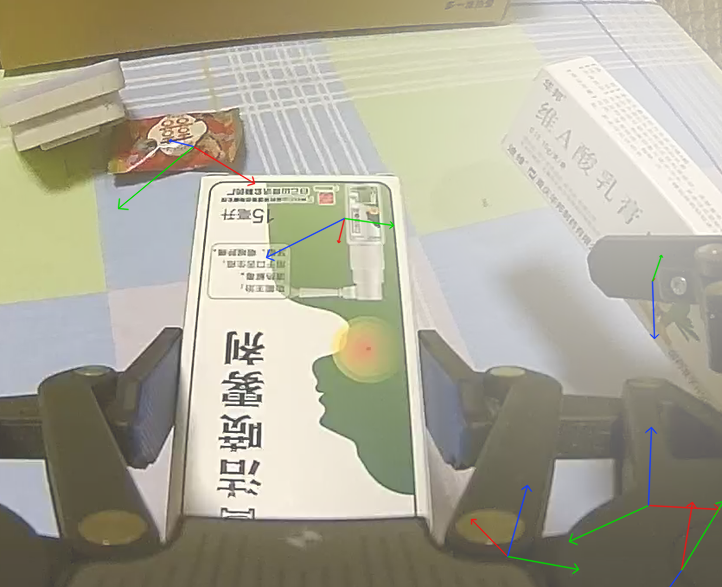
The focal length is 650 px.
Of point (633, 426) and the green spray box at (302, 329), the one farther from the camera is the green spray box at (302, 329).
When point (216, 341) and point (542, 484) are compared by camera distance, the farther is point (216, 341).
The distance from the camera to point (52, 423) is 0.083 meters.
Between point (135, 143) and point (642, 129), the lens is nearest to point (642, 129).
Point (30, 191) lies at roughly 0.283 meters from the camera.
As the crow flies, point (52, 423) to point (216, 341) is 0.059 meters.
